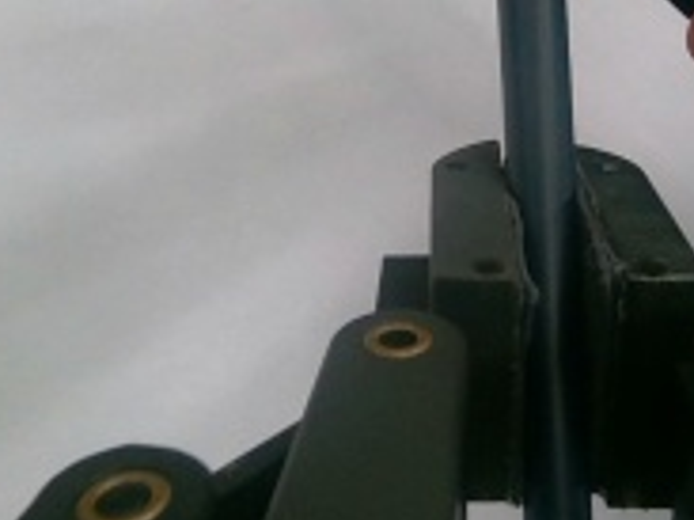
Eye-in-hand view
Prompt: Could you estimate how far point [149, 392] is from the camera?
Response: The camera is 171 millimeters from point [149, 392].

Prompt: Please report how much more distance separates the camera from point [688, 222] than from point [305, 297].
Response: It's 115 millimeters deeper.

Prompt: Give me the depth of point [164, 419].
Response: I'd estimate 169 millimeters.

